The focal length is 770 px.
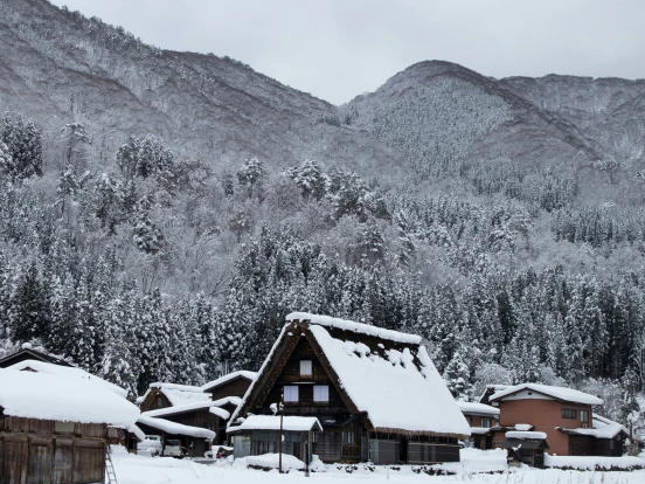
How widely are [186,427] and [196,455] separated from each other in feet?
7.57

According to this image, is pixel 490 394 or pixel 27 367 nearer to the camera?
pixel 27 367

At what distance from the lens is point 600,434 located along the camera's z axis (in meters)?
62.3

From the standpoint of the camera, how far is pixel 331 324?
42825 millimetres

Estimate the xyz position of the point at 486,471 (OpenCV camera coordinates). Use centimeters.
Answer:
(862, 1207, 4101)

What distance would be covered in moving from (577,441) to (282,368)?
3093 cm

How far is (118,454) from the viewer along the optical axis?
46729 millimetres

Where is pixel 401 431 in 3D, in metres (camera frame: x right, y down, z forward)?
(3.96, 9.56, 39.13)

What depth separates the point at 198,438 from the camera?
5493 cm

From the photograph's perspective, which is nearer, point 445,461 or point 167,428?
point 445,461

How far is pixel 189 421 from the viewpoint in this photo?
56.5 m

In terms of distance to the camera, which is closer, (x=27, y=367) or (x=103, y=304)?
(x=27, y=367)

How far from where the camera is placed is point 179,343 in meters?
72.1

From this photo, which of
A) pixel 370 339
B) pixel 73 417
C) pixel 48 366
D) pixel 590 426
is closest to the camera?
pixel 73 417

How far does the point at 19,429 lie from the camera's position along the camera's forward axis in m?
23.2

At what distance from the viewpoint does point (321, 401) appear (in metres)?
41.3

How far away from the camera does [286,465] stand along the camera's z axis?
120 feet

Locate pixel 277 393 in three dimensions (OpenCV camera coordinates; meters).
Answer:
(-2.48, 8.31, 42.40)

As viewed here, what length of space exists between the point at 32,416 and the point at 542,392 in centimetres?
4661

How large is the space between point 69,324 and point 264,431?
3105 cm

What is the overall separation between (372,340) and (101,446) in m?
21.6

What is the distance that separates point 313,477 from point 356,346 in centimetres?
1177

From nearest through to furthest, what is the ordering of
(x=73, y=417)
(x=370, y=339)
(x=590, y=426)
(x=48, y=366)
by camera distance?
(x=73, y=417) < (x=48, y=366) < (x=370, y=339) < (x=590, y=426)
